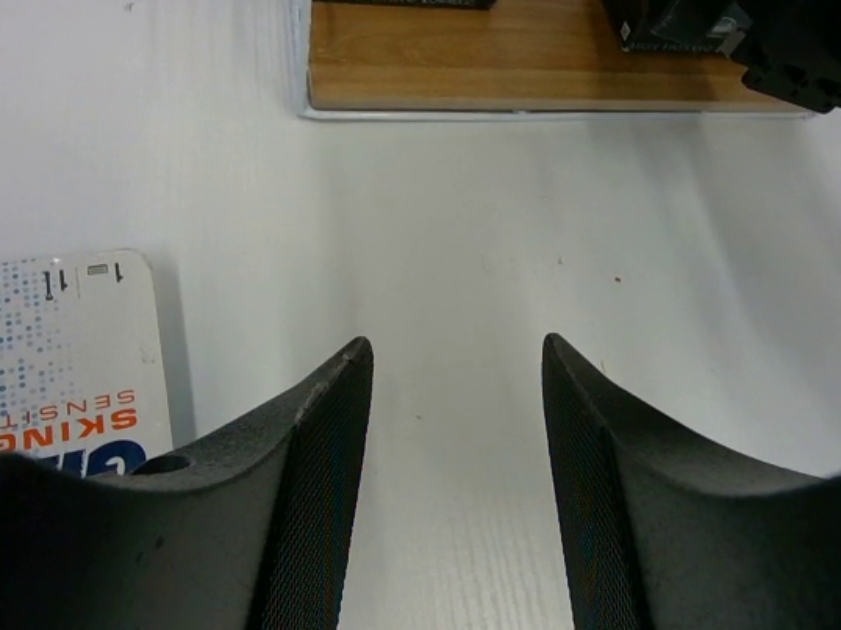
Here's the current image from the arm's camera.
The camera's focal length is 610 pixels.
<question>Is the wooden board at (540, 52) positioned less than 0.3 m from the arm's fingertips?
A: No
B: Yes</question>
<answer>B</answer>
